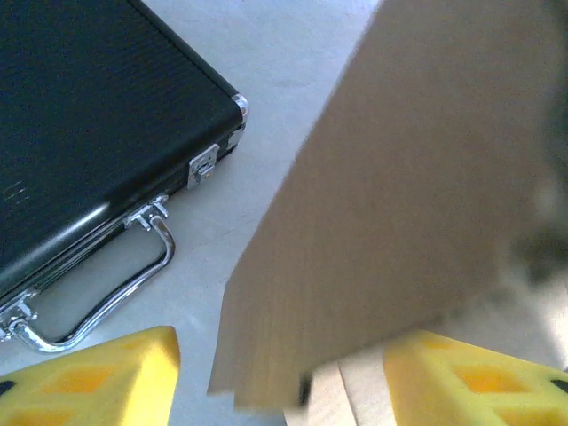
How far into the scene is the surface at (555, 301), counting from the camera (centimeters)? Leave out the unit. 34.6
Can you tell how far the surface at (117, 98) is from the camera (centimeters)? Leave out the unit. 22.1
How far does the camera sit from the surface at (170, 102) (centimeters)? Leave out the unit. 23.2
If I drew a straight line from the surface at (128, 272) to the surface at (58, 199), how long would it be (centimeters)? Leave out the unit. 7.5
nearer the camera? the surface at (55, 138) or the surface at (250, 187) surface at (55, 138)
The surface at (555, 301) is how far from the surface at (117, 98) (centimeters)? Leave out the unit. 43.1
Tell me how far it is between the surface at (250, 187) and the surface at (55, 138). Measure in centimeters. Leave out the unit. 14.6
